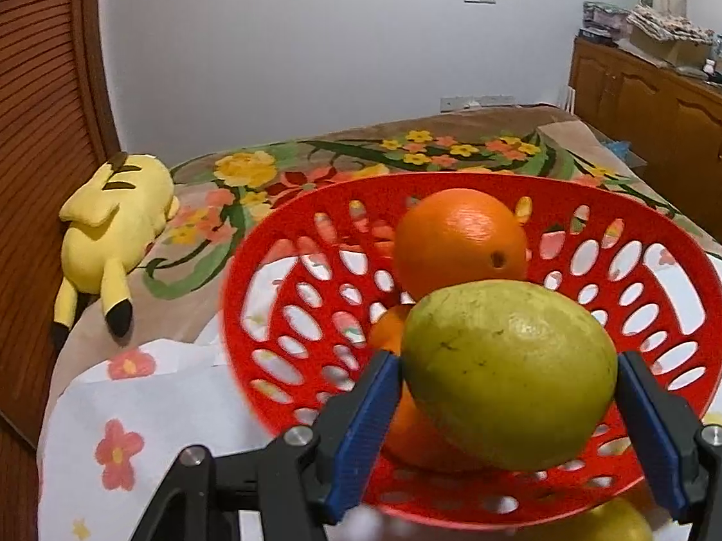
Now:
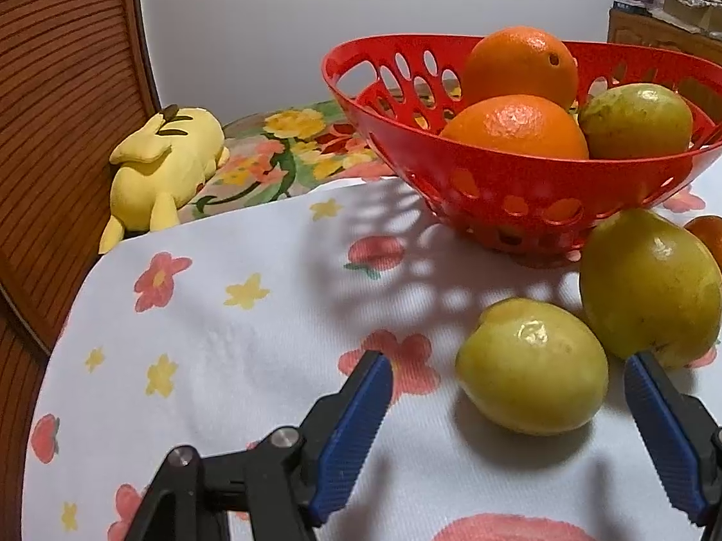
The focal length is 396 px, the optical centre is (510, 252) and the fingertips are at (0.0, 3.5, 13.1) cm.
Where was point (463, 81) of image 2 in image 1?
[398, 272]
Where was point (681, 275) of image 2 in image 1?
out of view
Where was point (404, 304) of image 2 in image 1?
[353, 528]
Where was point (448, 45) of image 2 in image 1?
[384, 187]
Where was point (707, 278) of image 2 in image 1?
out of view
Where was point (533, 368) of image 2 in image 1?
out of view
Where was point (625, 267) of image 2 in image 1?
out of view
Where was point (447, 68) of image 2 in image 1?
[380, 219]
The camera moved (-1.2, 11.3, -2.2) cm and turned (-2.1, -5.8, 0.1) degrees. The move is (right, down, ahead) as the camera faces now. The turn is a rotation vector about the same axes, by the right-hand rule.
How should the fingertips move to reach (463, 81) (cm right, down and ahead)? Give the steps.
Match in image 1: (398, 272)
Lens distortion: too large to triangulate
Depth by eye ≈ 24.4 cm
Right of the camera ≈ -3.1 cm
Down from the camera ≈ -11.3 cm
Offset = (right, down, depth) − fingertips = (-3.1, -11.3, 24.4) − (0.0, 3.5, 13.1) = (-3.1, -14.8, 11.3) cm
Would closing now pinch that exact spot? no
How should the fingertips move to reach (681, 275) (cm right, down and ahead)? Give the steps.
Match in image 1: out of view, so can't triangulate
Depth by eye ≈ 13.6 cm
Right of the camera ≈ 6.3 cm
Down from the camera ≈ 0.8 cm
Offset = (right, down, depth) − fingertips = (6.3, 0.8, 13.6) − (0.0, 3.5, 13.1) = (6.3, -2.7, 0.5) cm
Would closing now pinch that exact spot? no
